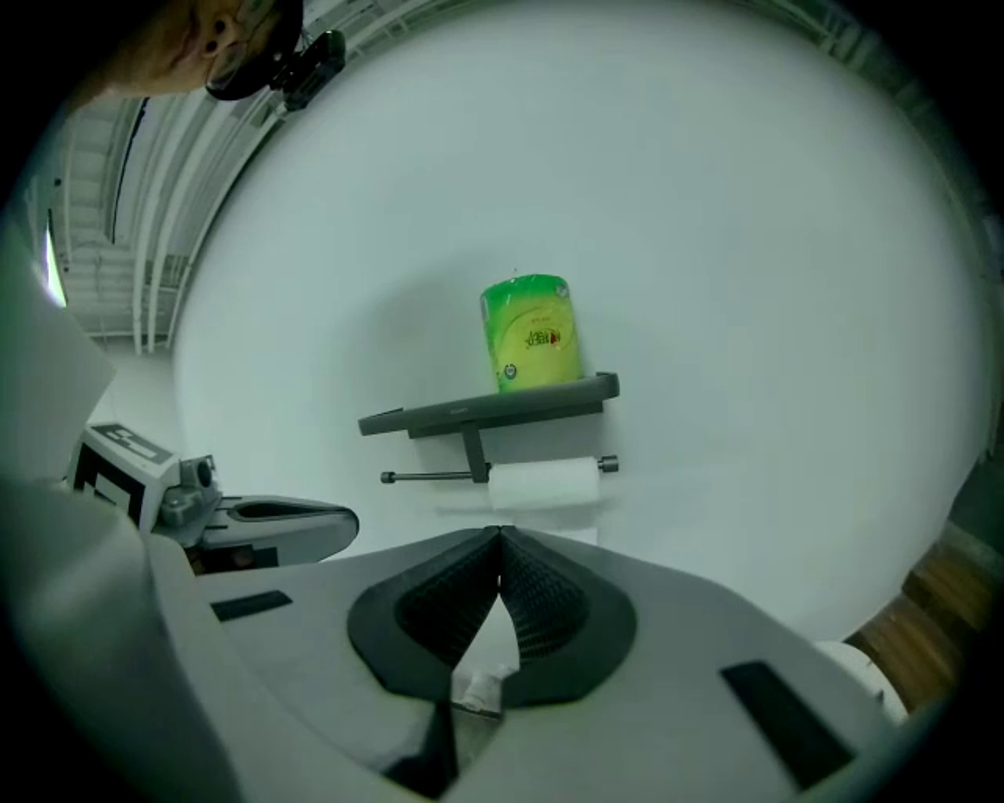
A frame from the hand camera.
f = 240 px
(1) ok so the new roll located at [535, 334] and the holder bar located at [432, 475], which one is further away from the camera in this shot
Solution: the holder bar
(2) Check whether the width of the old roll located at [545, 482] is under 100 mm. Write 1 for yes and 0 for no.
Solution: 1
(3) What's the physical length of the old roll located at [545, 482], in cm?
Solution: It comes to about 10.8 cm.
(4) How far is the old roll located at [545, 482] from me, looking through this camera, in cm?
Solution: Roughly 21.5 cm from the viewpoint.
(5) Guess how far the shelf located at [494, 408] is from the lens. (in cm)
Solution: About 21.1 cm from the camera.
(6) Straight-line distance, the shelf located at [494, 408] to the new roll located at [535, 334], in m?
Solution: 0.074 m or so.
